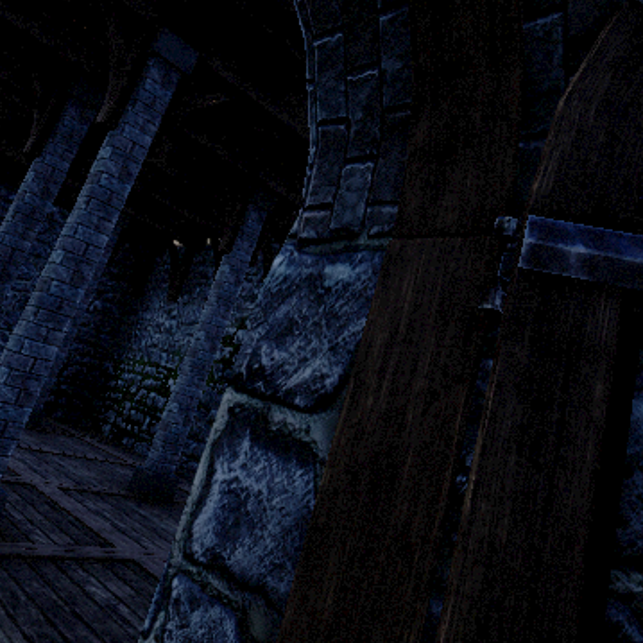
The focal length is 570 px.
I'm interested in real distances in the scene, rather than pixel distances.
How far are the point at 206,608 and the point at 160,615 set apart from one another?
238 mm

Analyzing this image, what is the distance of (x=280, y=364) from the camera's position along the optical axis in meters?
1.97

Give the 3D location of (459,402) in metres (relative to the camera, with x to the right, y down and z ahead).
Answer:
(0.35, 0.19, 1.41)

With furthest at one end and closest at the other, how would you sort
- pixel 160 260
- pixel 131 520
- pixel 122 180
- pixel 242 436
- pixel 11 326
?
pixel 160 260 > pixel 11 326 > pixel 131 520 > pixel 122 180 > pixel 242 436

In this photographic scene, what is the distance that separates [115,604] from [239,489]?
3.81 metres

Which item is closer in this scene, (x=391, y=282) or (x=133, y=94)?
(x=391, y=282)

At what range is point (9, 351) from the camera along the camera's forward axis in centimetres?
603

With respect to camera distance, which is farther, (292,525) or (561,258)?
(292,525)

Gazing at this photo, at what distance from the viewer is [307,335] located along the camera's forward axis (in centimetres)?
192

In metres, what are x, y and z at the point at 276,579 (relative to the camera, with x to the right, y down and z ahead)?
(-0.11, 0.69, 1.68)

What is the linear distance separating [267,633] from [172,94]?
6371 mm

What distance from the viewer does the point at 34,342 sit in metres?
6.04

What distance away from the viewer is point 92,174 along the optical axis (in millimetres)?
6396

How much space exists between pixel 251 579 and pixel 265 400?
0.51m

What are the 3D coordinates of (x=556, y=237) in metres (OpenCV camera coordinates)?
(0.50, -0.18, 1.16)

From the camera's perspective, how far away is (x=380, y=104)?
1919 millimetres

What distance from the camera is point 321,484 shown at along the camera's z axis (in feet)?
5.41

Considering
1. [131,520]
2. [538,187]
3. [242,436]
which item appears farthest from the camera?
[131,520]

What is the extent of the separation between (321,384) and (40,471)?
908 cm

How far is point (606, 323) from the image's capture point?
1107mm

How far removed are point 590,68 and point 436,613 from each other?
1295 millimetres

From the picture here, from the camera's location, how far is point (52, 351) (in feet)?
20.2

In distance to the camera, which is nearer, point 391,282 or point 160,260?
point 391,282
